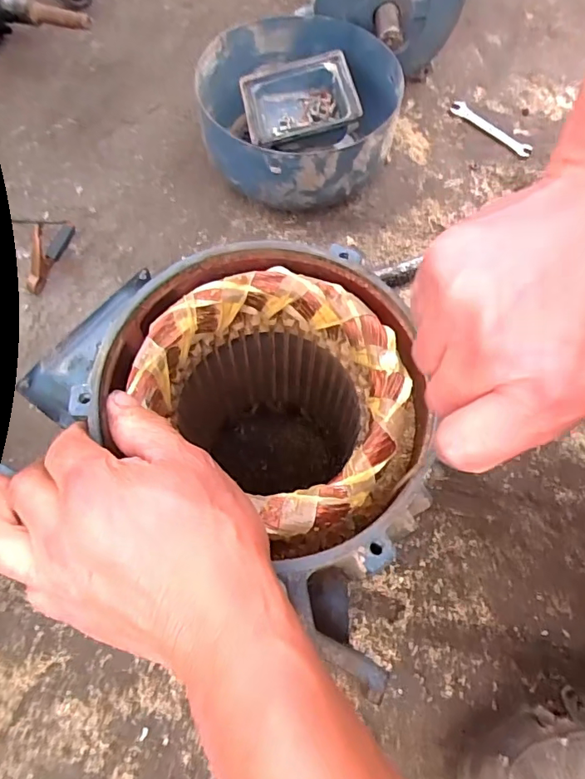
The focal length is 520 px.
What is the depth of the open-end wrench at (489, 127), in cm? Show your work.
Edges: (452, 104), (531, 154)
Real size across the line of sight ~ 11.7 cm
Size in pixels = sqrt((531 - 452)**2 + (154 - 104)**2) = 93 px
Depth = focal length * real size / size in pixels = 520 * 11.7 / 93 = 65.4 cm
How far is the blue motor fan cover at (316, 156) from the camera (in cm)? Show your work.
Edges: (194, 93), (404, 93)
Real size across the line of sight ~ 23.7 cm
Size in pixels = 404 - 194 = 210 px
Depth = focal length * real size / size in pixels = 520 * 23.7 / 210 = 58.7 cm
